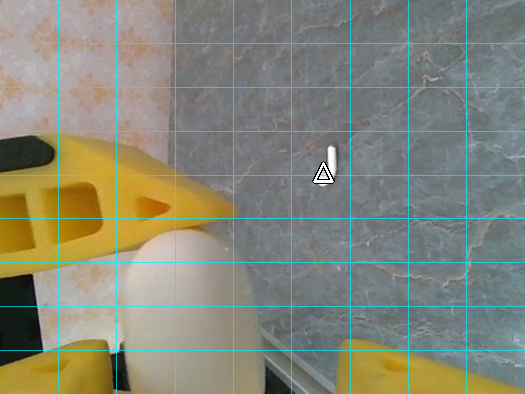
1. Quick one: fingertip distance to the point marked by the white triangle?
0.311m.
